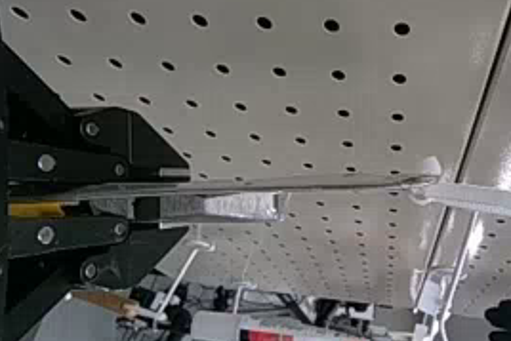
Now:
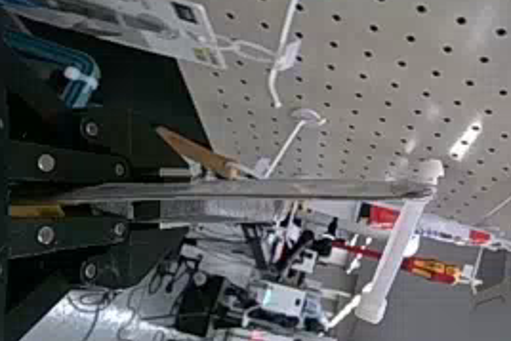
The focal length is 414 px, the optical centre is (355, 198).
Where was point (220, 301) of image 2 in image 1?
out of view
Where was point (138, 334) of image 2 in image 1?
out of view
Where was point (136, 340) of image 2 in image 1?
out of view
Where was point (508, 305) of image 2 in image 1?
out of view
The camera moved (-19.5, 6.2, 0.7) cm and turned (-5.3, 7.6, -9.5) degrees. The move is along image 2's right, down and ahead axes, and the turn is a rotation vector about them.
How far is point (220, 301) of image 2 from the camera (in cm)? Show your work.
Same point in image 1: out of view, so can't triangulate
Depth ~ 374.7 cm
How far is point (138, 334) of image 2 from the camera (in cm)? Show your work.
Same point in image 1: out of view, so can't triangulate
Depth ~ 292.1 cm
